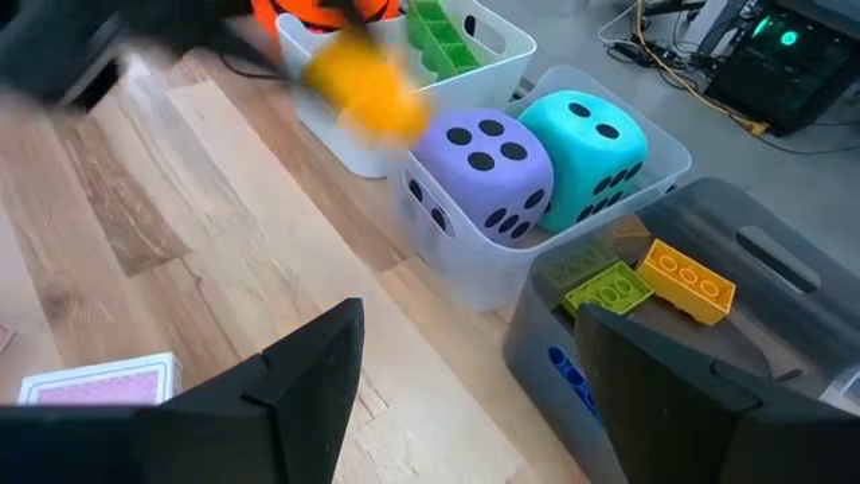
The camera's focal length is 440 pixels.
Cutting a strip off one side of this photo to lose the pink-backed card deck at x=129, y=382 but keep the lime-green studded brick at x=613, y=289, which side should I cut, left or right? Left.
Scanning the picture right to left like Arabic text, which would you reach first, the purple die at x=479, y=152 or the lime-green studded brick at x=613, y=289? The lime-green studded brick.
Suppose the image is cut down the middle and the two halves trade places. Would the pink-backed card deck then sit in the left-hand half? No.
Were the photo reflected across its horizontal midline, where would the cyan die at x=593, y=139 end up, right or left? Right.
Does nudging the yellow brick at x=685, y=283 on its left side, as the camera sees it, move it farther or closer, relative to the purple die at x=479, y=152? Farther.
